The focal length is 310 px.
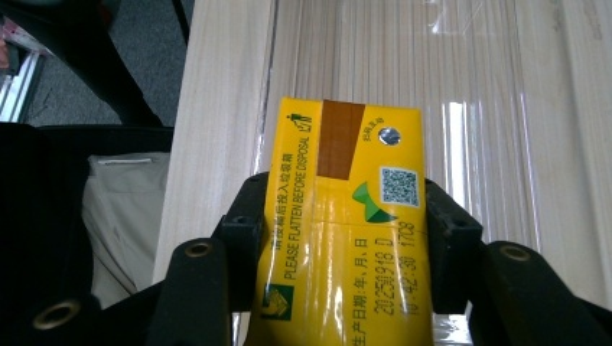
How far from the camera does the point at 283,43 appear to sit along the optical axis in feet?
0.746

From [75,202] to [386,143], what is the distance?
31.6cm

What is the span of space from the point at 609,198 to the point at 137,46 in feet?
3.771

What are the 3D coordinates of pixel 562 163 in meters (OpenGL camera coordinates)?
(0.160, 0.006, -0.195)

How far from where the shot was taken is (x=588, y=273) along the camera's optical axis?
17.7cm

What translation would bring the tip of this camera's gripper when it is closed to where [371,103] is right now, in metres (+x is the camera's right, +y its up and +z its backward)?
(0.036, 0.054, -0.099)

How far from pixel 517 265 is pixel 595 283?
0.561 ft

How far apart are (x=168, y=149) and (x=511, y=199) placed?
14.66 inches

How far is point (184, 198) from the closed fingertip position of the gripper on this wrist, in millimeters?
123

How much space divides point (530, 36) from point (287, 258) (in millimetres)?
247

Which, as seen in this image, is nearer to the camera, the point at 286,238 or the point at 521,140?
the point at 286,238

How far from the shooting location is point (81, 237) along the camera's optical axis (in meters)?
0.280

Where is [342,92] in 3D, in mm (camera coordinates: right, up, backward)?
(25, 55, -214)

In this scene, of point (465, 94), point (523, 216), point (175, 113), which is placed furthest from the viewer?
point (175, 113)

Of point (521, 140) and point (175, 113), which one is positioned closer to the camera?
point (521, 140)

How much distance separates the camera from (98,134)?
41.7 centimetres

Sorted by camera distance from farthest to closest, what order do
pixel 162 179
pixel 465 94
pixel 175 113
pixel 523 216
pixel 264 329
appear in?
pixel 175 113 > pixel 162 179 > pixel 465 94 > pixel 523 216 > pixel 264 329

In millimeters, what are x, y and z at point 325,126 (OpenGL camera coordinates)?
(5, 13, -86)

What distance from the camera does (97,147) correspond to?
0.409m

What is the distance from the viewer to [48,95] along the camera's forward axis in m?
0.972

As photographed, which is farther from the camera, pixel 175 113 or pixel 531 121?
pixel 175 113

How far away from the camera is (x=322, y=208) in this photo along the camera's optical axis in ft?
0.257

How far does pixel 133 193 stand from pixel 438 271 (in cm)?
29.4

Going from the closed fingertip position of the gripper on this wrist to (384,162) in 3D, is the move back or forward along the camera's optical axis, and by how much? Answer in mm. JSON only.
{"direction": "back", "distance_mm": 30}

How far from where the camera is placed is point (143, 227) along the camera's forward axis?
28.3 cm

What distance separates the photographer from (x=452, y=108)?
0.208 m

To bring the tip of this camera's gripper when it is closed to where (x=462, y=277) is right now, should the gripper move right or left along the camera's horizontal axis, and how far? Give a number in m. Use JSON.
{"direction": "right", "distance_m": 0.028}
